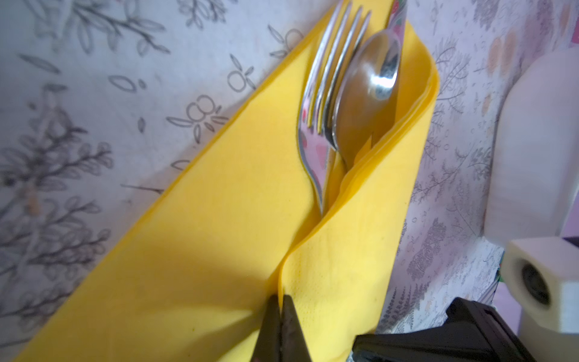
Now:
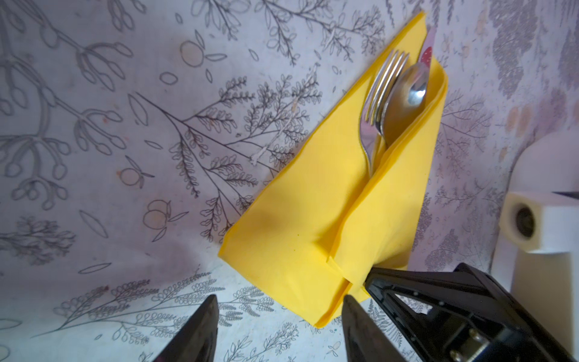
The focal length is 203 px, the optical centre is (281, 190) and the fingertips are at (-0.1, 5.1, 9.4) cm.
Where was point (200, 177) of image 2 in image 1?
out of view
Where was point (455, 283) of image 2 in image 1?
[454, 348]
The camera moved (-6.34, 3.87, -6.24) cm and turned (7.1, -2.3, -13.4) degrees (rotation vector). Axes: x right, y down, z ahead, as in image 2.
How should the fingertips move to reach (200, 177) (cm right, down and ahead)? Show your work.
In image 1: out of view, so can't triangulate
Estimated depth: about 9.8 cm
Right of the camera = (x - centre x) * depth / focal length = (200 - 281) * 9.8 / 203 = -3.9 cm
Down from the camera = (y - centre y) * depth / focal length = (177 - 190) * 9.8 / 203 = -0.6 cm
From the fingertips = (right, down, depth) - fingertips = (-3.9, -0.6, 9.8) - (-0.1, 5.1, 9.4) = (-3.8, -5.7, 0.4) cm
Would the fingertips close on that exact spot? no
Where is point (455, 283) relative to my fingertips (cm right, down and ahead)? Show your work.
In image 1: (454, 348)
Lens distortion: small
Without the rotation = (454, 348) rotated by (-7.1, 2.3, 13.4) degrees = (441, 445)
Disparity in y = 445 - 283 = 162 px
Pixels from centre = 445 - 190 = 255 px
Depth = (focal length * move down - pixels from centre * move ahead) / disparity = (203 * 3.87 - 255 * (-6.24)) / 162 = (785.61 - (-1591.2)) / 162 = 2376.81 / 162 = 14.7 cm
Right of the camera: about 12.7 cm
Down from the camera: about 6.3 cm
From the fingertips = (right, down, depth) - fingertips = (12.7, 6.3, 14.7) - (-0.1, 5.1, 9.4) = (12.8, 1.2, 5.3) cm
Would the fingertips close on that exact spot? no
